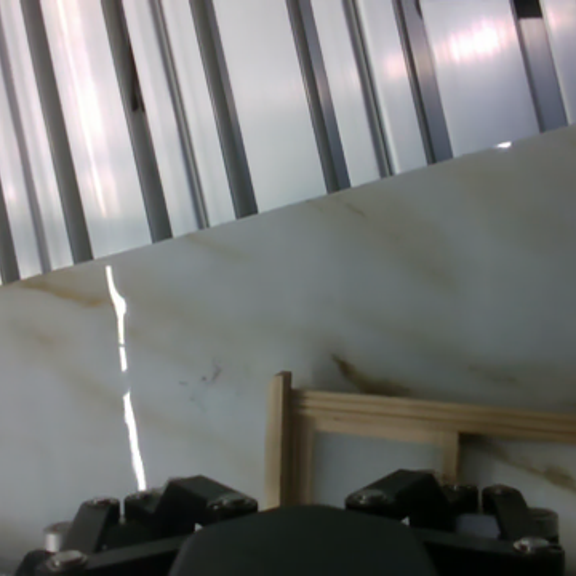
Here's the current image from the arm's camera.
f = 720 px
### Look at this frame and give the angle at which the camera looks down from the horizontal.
69°

